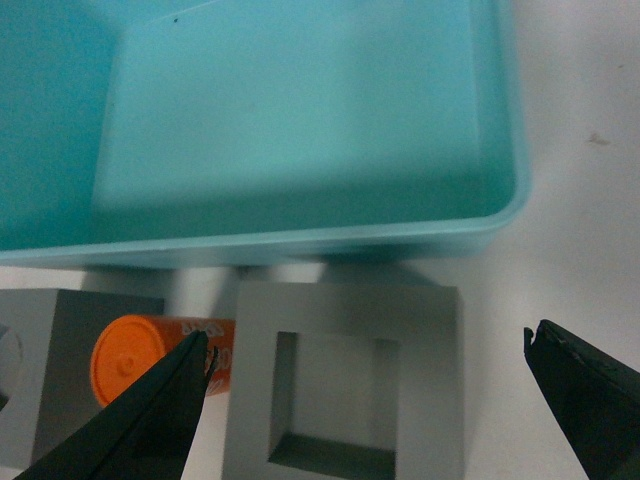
The axial distance from the jaws to the orange cylinder seen at (134, 340) is sixty-four millimetres.
In the end effector frame, the vertical misalignment between the approach axis and the orange cylinder seen at (134, 340) is sixty-four millimetres down.
To center on the orange cylinder seen at (134, 340), the arm must translate left.
